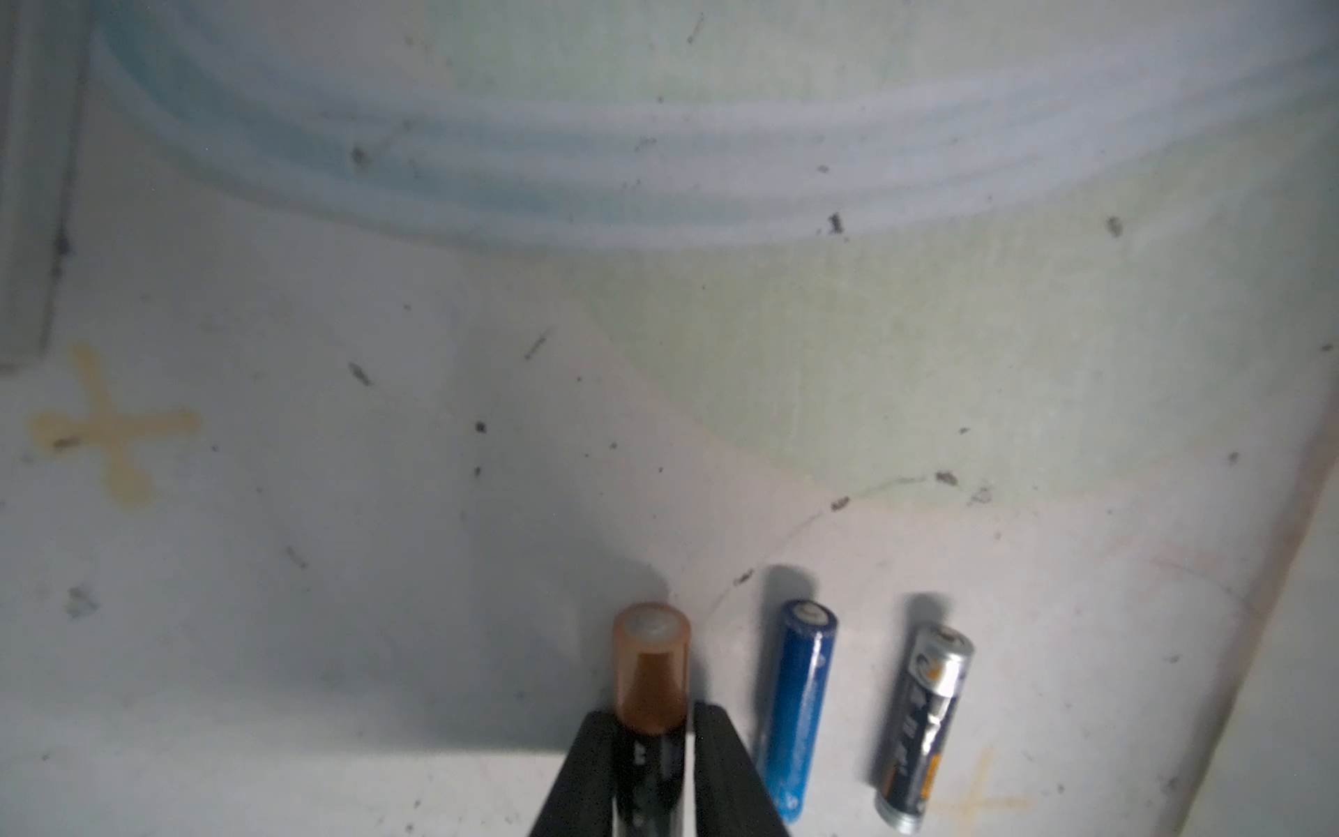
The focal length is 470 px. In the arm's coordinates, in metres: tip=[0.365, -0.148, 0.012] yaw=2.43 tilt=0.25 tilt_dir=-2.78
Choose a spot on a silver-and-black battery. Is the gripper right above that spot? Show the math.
Silver-and-black battery: at (924, 724)
Spot straight below the gripper: (657, 706)
Error right in the image: about 0.052 m
Error up in the image: about -0.002 m
Image right, in the arm's axes = (cos(yaw), sin(yaw)) = (cos(2.43), sin(2.43)) = (-0.757, 0.653)
Image up, in the arm's axes = (-sin(yaw), cos(yaw)) = (-0.653, -0.757)
Move = error right * image right + error up * image up = 0.052 * (-0.757, 0.653) + (-0.002) * (-0.653, -0.757) = (-0.038, 0.035) m
New position = tip + move = (0.365, -0.148) + (-0.038, 0.035) = (0.327, -0.113) m
Length of the move = sqrt((-0.038)^2 + 0.035^2) = 0.052 m
Lined up (within 0.02 m)? 0.052 >= 0.02, so no
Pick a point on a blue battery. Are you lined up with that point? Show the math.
Blue battery: at (796, 710)
Spot straight below the gripper: (657, 706)
Error right in the image: about 0.025 m
Error up in the image: about 0.005 m
Image right, in the arm's axes = (cos(yaw), sin(yaw)) = (cos(2.43), sin(2.43)) = (-0.757, 0.653)
Image up, in the arm's axes = (-sin(yaw), cos(yaw)) = (-0.653, -0.757)
Move = error right * image right + error up * image up = 0.025 * (-0.757, 0.653) + 0.005 * (-0.653, -0.757) = (-0.022, 0.013) m
New position = tip + move = (0.365, -0.148) + (-0.022, 0.013) = (0.343, -0.135) m
Length of the move = sqrt((-0.022)^2 + 0.013^2) = 0.026 m
Lined up (within 0.02 m)? 0.026 >= 0.02, so no
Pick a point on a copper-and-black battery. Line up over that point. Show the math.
Copper-and-black battery: at (651, 674)
Spot straight below the gripper: (657, 706)
Error right in the image: about -0.002 m
Error up in the image: about 0.015 m
Image right, in the arm's axes = (cos(yaw), sin(yaw)) = (cos(2.43), sin(2.43)) = (-0.757, 0.653)
Image up, in the arm's axes = (-sin(yaw), cos(yaw)) = (-0.653, -0.757)
Move = error right * image right + error up * image up = -0.002 * (-0.757, 0.653) + 0.015 * (-0.653, -0.757) = (-0.008, -0.013) m
New position = tip + move = (0.365, -0.148) + (-0.008, -0.013) = (0.357, -0.161) m
Length of the move = sqrt((-0.008)^2 + (-0.013)^2) = 0.015 m
Lined up already (within 0.02 m)? 0.015 < 0.02, so yes
